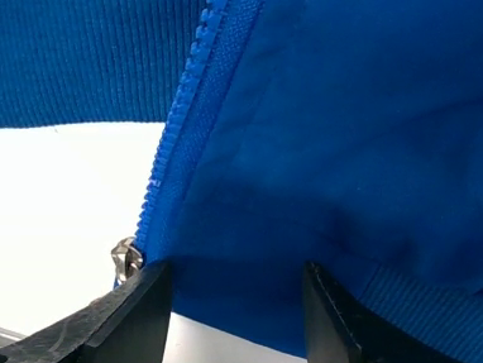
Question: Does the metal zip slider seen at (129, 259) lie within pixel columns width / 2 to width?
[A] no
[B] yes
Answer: A

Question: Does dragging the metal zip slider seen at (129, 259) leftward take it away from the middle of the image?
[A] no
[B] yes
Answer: B

